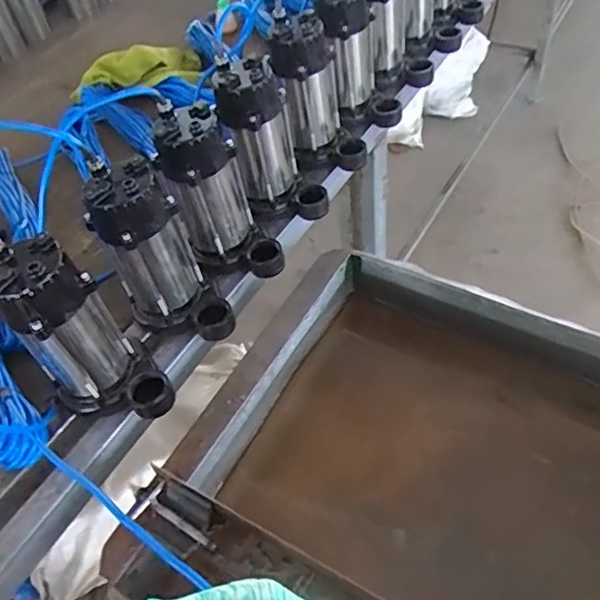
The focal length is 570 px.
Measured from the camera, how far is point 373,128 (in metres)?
1.110

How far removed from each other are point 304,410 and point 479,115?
2067 mm

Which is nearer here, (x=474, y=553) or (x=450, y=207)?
(x=474, y=553)

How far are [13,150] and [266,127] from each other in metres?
0.656

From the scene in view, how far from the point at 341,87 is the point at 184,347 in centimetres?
56.3

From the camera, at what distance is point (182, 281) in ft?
2.691

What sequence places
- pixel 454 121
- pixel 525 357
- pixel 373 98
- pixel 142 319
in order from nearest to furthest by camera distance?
pixel 142 319 < pixel 525 357 < pixel 373 98 < pixel 454 121

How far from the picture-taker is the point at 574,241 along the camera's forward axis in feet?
6.211

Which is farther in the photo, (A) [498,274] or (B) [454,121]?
(B) [454,121]

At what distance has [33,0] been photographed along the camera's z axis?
1454 millimetres

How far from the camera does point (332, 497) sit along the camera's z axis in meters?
0.816

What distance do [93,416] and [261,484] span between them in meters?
0.245

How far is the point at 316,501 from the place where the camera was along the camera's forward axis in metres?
0.805

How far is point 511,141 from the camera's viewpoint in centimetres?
248.6

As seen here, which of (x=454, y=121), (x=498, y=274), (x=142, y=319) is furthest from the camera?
(x=454, y=121)

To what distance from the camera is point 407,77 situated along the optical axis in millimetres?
1156

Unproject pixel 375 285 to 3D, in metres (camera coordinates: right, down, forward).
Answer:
(0.125, -0.024, 0.938)

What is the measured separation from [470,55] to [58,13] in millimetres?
1635

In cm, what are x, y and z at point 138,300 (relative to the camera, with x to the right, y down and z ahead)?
(-23.3, 0.1, 82.3)

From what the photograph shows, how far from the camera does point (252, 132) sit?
853mm

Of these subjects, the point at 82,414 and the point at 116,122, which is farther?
the point at 116,122

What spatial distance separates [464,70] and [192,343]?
2.132m

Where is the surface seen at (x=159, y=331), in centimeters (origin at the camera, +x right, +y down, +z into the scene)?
(-20.5, 4.6, 82.8)
